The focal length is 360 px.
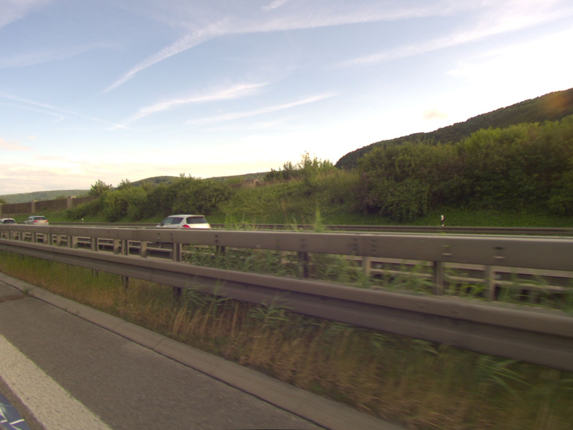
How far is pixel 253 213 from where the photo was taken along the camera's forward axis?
114 feet

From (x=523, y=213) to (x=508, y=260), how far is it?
2193 cm

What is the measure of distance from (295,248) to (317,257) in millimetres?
326

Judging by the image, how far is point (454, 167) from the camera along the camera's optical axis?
920 inches

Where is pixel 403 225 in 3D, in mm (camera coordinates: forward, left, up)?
(24079, -7725, -652)

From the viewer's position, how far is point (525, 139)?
22664 mm

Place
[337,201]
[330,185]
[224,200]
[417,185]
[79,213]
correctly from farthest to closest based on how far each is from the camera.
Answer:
[79,213]
[224,200]
[330,185]
[337,201]
[417,185]

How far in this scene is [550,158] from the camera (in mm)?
20145

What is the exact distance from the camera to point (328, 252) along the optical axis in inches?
131

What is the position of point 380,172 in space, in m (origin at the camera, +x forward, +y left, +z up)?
(26.37, -6.82, 3.03)

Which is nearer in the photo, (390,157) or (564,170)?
(564,170)

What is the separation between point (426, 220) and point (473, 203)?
287cm

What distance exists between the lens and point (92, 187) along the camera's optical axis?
72.6m

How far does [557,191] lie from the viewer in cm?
1950

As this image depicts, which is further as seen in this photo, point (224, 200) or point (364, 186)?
point (224, 200)

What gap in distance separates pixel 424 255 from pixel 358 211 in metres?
25.1

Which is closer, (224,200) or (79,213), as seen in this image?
(224,200)

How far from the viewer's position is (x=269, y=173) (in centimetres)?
4247

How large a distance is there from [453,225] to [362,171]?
963 cm

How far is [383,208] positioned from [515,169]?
27.7 feet

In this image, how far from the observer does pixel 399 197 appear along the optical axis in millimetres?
24547

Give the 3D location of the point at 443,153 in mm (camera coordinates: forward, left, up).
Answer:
(27727, -11918, 4581)

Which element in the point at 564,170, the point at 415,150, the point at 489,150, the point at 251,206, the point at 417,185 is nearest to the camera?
the point at 564,170
